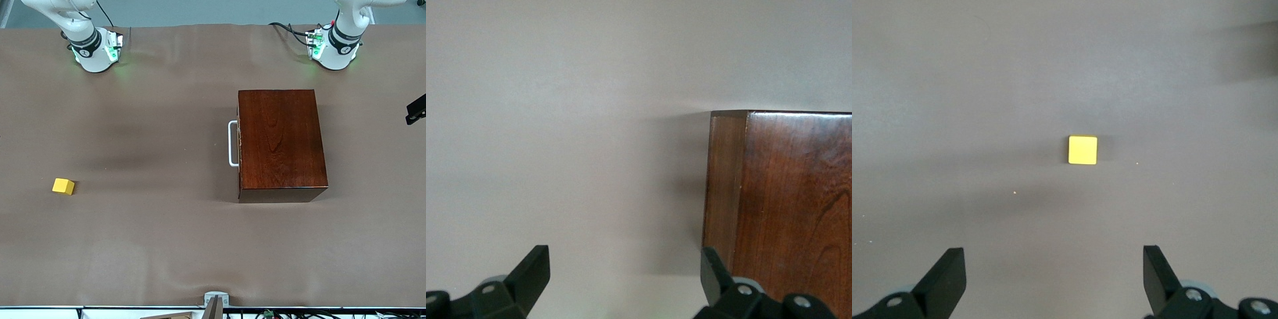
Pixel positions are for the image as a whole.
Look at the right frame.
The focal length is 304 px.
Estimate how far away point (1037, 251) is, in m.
0.603
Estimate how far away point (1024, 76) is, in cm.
56.9
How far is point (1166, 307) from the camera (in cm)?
10.0
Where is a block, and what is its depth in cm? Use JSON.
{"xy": [1083, 150], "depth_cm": 54.0}
